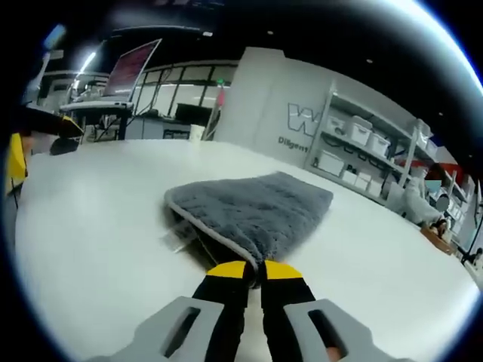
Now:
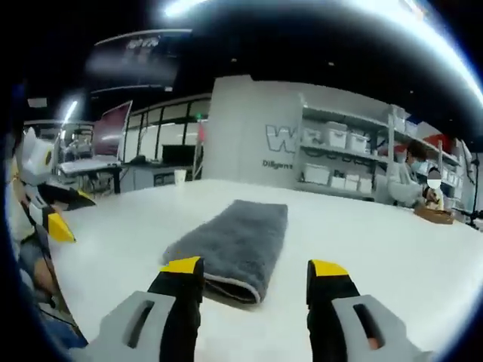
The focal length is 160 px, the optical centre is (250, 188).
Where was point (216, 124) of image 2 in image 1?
[238, 92]
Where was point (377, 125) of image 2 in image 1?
[401, 134]
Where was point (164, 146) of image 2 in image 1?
[180, 104]
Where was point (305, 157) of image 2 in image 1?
[322, 143]
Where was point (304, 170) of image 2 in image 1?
[319, 156]
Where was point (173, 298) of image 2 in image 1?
on the gripper
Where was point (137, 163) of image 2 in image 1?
[149, 116]
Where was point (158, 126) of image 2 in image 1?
[176, 85]
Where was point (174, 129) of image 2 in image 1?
[193, 90]
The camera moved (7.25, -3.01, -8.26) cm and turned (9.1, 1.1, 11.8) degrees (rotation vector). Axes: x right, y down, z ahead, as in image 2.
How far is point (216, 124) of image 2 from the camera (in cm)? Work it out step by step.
In image 1: (238, 92)
Lens distortion: too large to triangulate
Depth by eye: about 275.1 cm
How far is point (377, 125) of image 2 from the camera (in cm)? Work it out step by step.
In image 1: (401, 134)
Lens distortion: too large to triangulate
Depth by eye: about 176.1 cm
